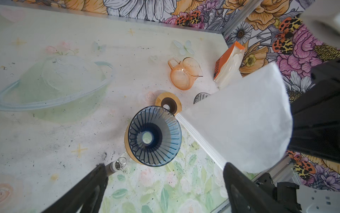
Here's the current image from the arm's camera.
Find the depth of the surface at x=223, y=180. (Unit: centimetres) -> ~42.3 cm.
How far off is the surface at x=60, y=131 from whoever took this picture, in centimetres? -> ~29.7 cm.
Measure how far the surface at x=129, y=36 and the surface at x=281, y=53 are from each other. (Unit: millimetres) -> ~713 mm.
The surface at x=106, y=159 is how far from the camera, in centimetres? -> ~31.4 cm.
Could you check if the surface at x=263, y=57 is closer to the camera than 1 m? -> Yes.
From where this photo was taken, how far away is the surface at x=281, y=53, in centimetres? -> ~57.8 cm.
